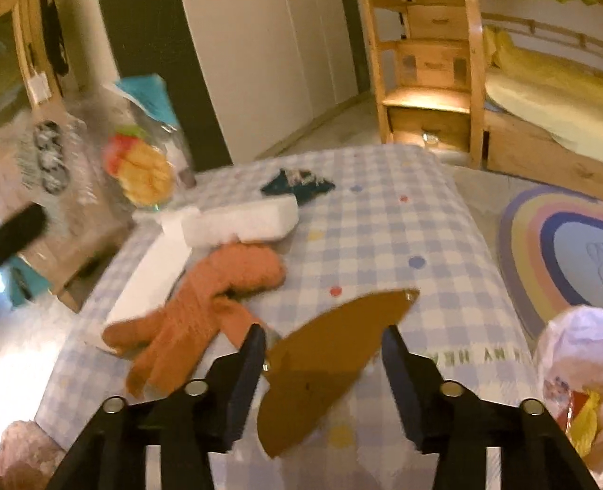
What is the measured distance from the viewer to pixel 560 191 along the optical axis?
2.820ft

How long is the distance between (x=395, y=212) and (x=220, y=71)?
126.0 cm

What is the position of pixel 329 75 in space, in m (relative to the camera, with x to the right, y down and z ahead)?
(0.178, -1.237, 1.855)

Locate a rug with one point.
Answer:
(602, 252)

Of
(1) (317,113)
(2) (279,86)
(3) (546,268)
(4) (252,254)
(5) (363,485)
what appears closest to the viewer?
(5) (363,485)

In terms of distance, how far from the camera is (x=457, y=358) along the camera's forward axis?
5.99 inches

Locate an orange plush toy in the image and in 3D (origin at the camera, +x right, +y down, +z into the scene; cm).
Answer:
(206, 304), at (-7.3, 4.4, 21.0)

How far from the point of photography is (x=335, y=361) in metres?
0.164

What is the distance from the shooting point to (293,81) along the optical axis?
1582mm

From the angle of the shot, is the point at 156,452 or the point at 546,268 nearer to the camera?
the point at 156,452

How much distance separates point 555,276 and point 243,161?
4.654 feet

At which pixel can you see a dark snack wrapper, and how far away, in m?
(298, 183), 0.329 m

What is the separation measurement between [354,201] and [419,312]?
159 millimetres

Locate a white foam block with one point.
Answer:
(244,224)

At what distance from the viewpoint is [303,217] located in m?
0.308

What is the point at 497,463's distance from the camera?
0.308 ft

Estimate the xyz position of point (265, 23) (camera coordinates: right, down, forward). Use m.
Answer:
(-0.220, -1.219, 1.251)

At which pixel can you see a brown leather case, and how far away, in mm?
[333,360], 164 mm

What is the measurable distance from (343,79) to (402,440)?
7.831ft

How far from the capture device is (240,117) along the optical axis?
1336 mm

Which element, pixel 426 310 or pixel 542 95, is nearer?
pixel 426 310

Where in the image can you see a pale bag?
[602, 379]

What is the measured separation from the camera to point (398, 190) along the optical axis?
0.311 meters
